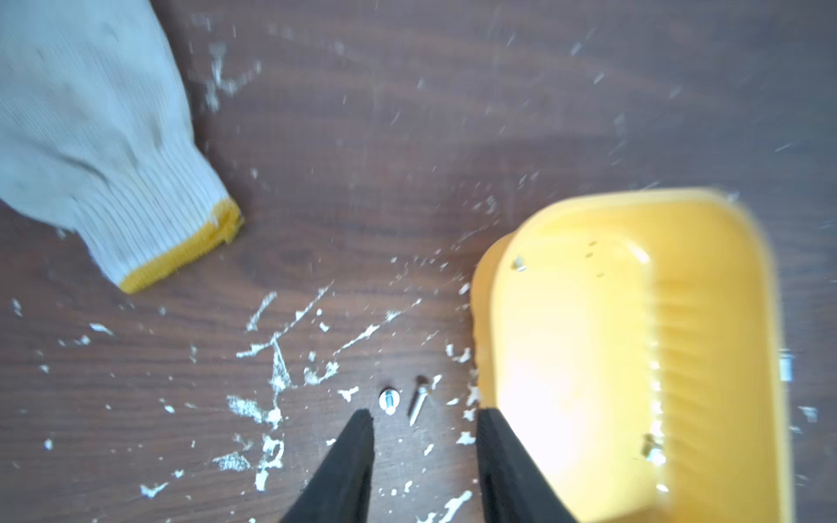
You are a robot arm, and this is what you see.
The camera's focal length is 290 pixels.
[INFO] fingertips to the white knitted glove at <90, 136>: left by 17.2 centimeters, then up by 7.2 centimeters, then forward by 10.0 centimeters
